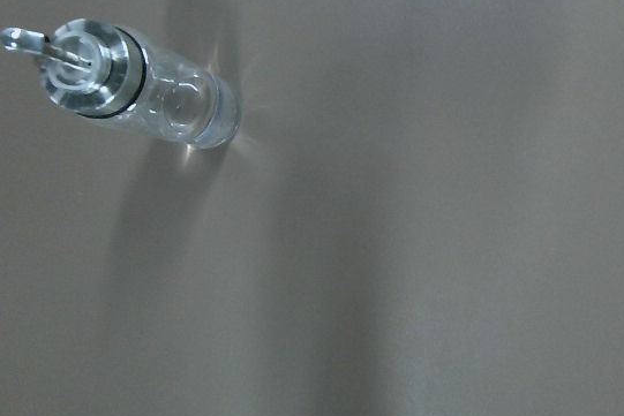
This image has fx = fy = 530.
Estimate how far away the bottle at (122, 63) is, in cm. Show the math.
True span ≈ 5.6 cm
Edge pixels: (108, 126), (131, 29)
Span in pixels = √((131 − 108)² + (126 − 29)²) = 100 px
Depth = focal length × true span / span in pixels = 530 × 5.6 / 100 = 29.7 cm
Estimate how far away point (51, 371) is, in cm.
44.1
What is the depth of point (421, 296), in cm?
42.3
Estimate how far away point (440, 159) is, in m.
0.427
